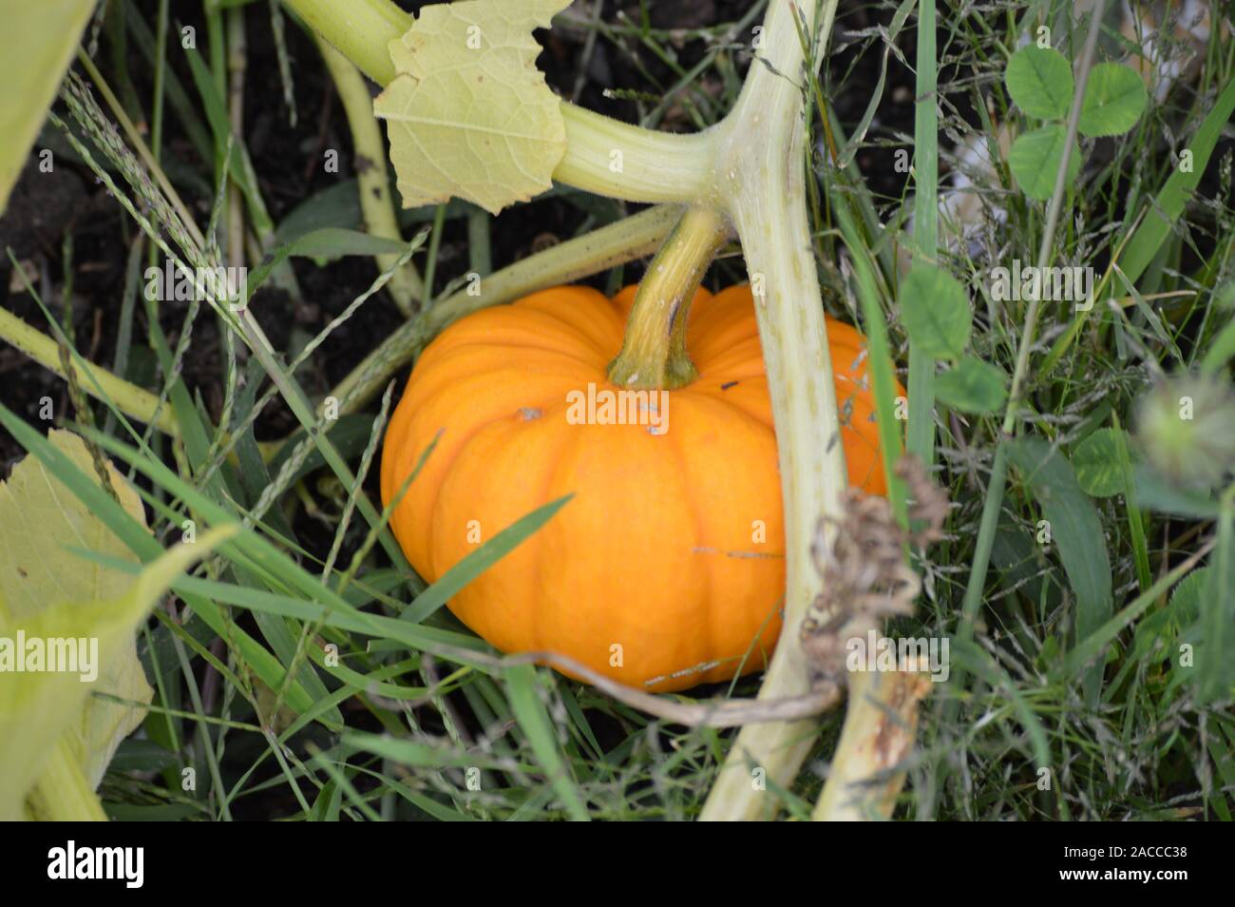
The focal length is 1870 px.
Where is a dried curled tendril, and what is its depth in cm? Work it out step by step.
Position in the image: (867, 568)
Opposite edges: (813, 685), (921, 466)
Span in pixels = √((921 - 813)² + (685 - 466)²) = 244 px
Real span ≈ 4.1 cm
Distance from the camera = focal length · real span / span in pixels = 1870 · 4.1 / 244 = 31.4 cm
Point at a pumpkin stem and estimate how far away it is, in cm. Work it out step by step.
Position in the image: (668, 305)
Opposite edges: (638, 387), (704, 208)
Span in pixels = √((704 - 638)² + (387 - 208)²) = 191 px
Real span ≈ 3.9 cm
Distance from the camera = focal length · real span / span in pixels = 1870 · 3.9 / 191 = 38.2 cm
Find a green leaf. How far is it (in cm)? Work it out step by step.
Position in the image: (1073, 540)
Opposite edges: (1040, 439), (1097, 701)
Span in pixels = √((1097 - 1040)² + (701 - 439)²) = 268 px
Real span ≈ 5.0 cm
Distance from the camera = focal length · real span / span in pixels = 1870 · 5.0 / 268 = 34.9 cm
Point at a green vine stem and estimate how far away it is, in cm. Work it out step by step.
Position in the image: (509, 289)
Opposite edges: (329, 395), (677, 205)
Span in pixels = √((677 - 329)² + (395 - 205)²) = 396 px
Real span ≈ 9.0 cm
Distance from the camera = focal length · real span / span in pixels = 1870 · 9.0 / 396 = 42.5 cm
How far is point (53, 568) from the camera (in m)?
0.364
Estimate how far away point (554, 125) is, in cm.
36.8
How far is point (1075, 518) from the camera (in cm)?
35.0
